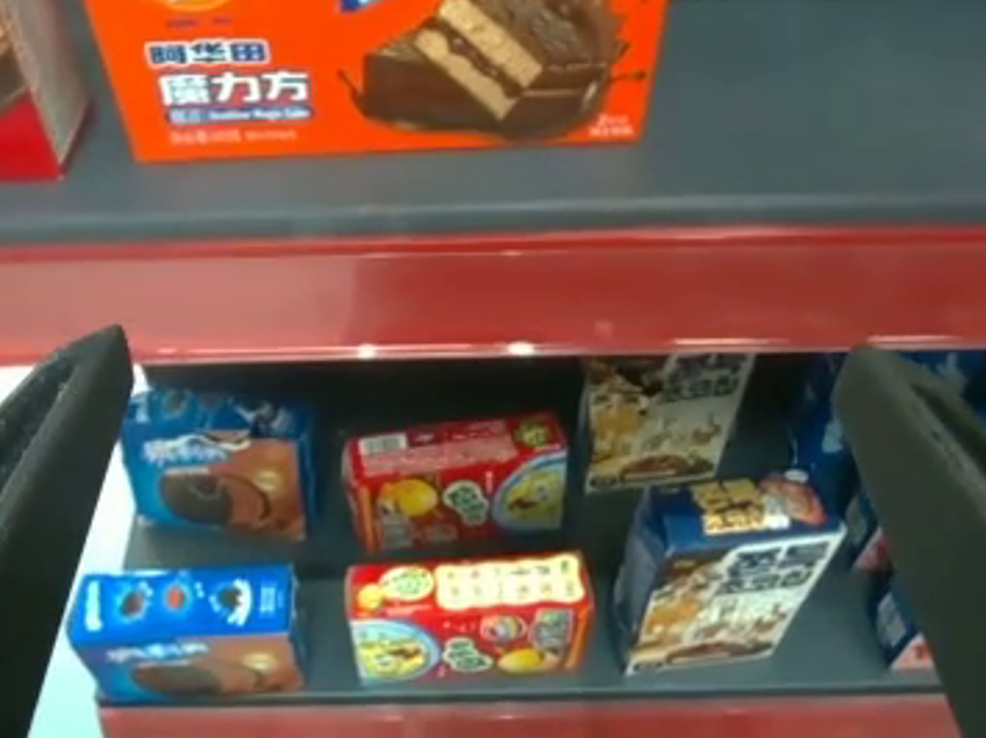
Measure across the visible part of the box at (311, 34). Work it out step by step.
Actual span ≈ 16.3 cm
Edge pixels: (95, 34), (659, 34)
Span in pixels = 659 − 95 = 564 px
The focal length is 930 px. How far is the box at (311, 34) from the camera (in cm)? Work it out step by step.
Depth = focal length × actual span / span in pixels = 930 × 16.3 / 564 = 26.9 cm
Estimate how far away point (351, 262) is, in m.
0.275
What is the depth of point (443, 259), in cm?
27.6
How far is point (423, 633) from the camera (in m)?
0.562
